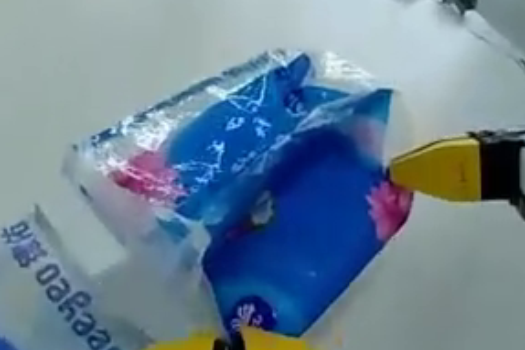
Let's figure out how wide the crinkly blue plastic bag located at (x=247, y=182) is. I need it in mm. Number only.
106
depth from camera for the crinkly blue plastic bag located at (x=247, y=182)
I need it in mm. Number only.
134
